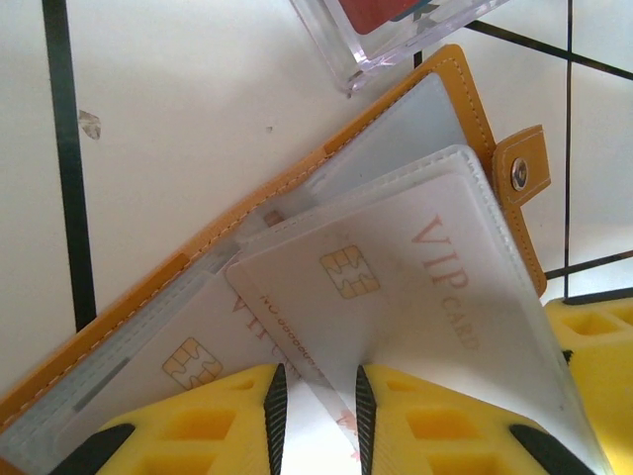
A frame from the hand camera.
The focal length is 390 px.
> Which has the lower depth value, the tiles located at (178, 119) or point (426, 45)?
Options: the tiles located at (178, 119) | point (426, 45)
the tiles located at (178, 119)
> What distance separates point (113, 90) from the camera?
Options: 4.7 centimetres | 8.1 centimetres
8.1 centimetres
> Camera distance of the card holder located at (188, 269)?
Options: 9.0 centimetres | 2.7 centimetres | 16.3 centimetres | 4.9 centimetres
9.0 centimetres
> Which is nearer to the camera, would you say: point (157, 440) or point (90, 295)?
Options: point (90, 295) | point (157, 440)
point (157, 440)
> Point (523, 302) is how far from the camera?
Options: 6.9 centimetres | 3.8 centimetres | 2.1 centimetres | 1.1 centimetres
6.9 centimetres
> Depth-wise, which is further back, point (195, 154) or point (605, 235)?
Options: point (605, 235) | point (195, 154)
point (605, 235)
